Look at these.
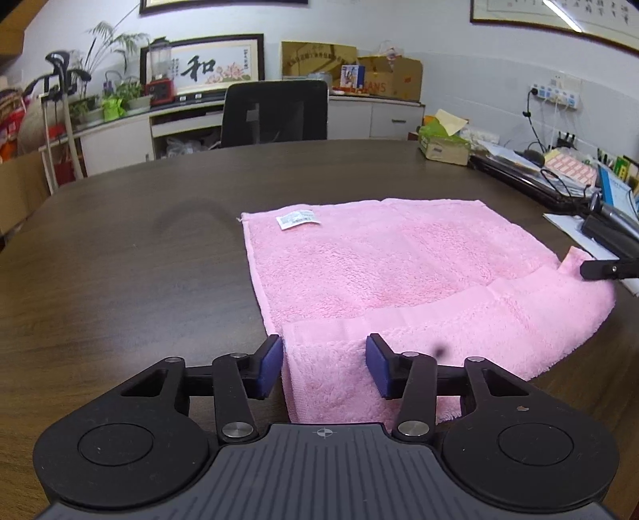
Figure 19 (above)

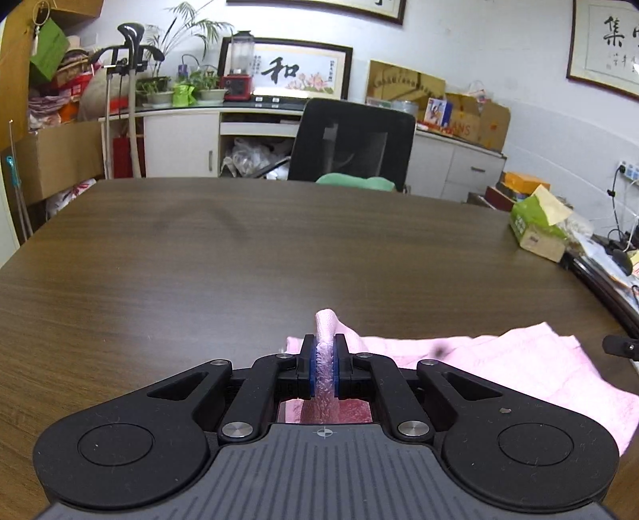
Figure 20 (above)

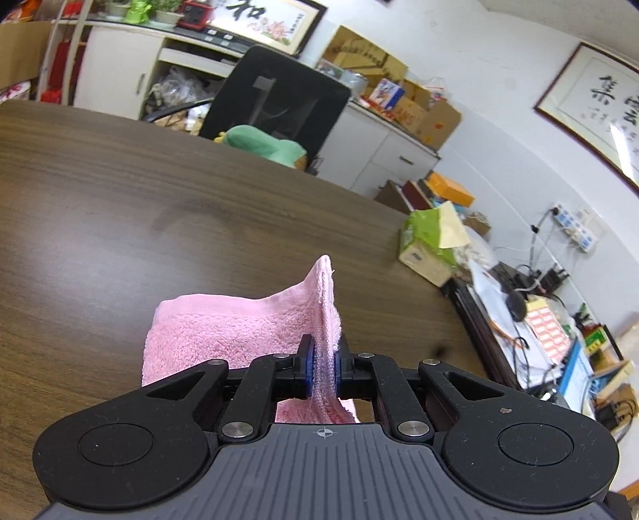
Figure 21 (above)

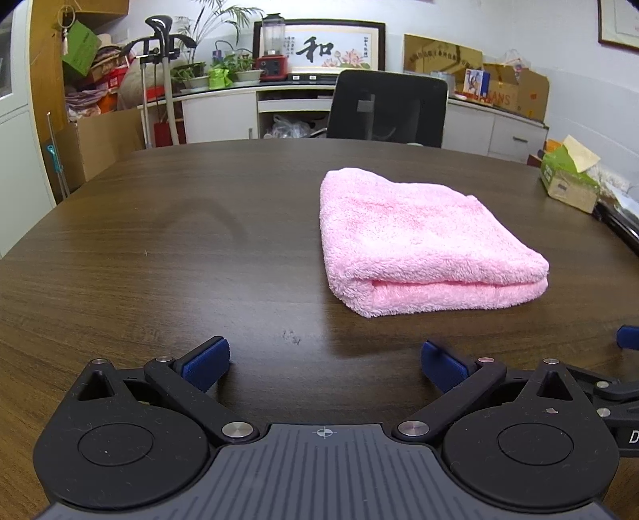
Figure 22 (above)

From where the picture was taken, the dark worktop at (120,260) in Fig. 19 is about 238 millimetres away.
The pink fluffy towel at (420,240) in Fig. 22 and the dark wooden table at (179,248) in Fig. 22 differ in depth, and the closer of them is the pink fluffy towel.
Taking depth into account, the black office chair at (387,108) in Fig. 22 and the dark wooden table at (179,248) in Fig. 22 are 1019 millimetres apart.
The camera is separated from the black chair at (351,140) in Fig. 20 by 1049 millimetres.
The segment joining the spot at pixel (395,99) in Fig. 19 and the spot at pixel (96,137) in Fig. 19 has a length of 1793 millimetres.
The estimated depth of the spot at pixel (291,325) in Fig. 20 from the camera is 237 millimetres.
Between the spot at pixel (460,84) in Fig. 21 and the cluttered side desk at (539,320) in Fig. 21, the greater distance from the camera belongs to the spot at pixel (460,84) in Fig. 21.
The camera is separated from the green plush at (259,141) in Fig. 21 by 884 millimetres.
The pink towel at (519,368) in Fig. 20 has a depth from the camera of 208 millimetres.
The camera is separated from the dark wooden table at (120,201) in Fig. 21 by 264 millimetres.
